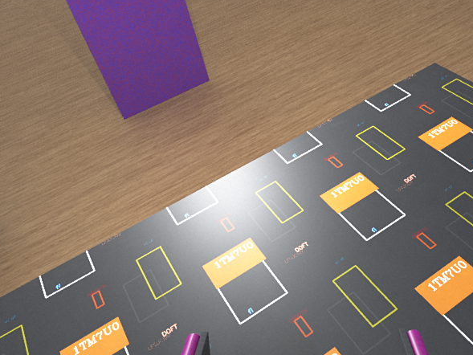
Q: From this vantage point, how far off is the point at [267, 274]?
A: About 545 millimeters.
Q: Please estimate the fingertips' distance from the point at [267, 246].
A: About 413 millimeters.
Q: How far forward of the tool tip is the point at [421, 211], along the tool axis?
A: About 401 millimeters.
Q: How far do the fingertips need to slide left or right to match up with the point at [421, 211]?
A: Right: 152 millimeters.
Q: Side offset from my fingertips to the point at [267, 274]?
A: Left: 35 millimeters.
